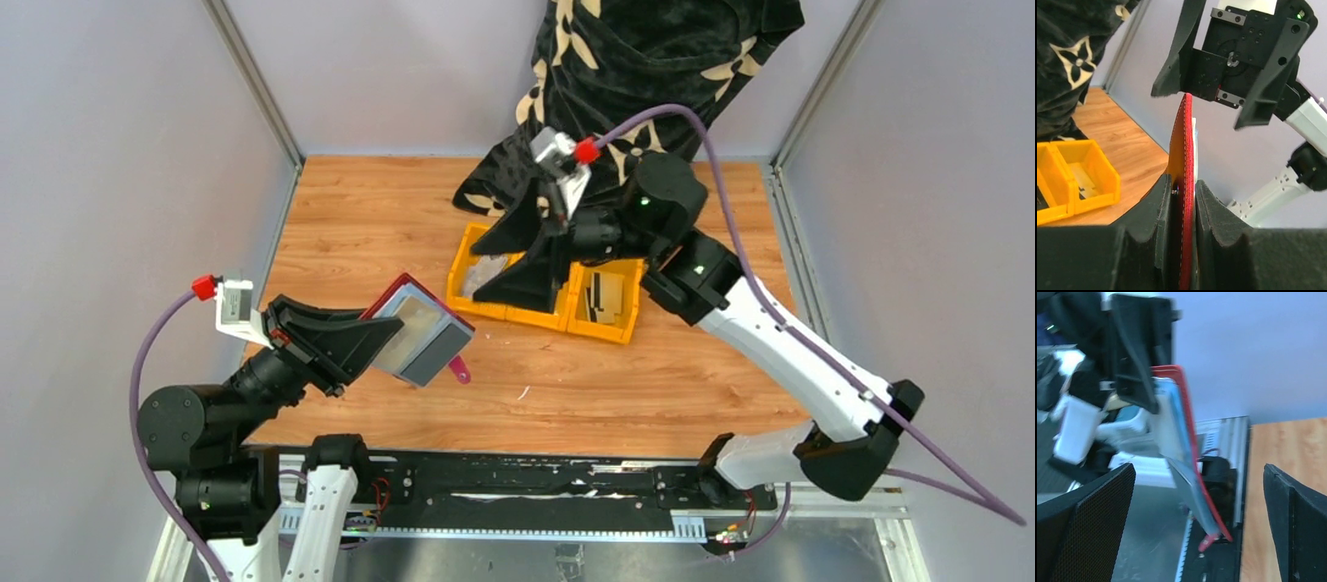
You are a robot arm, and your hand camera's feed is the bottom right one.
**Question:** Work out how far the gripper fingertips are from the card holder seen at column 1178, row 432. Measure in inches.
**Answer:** 2.1

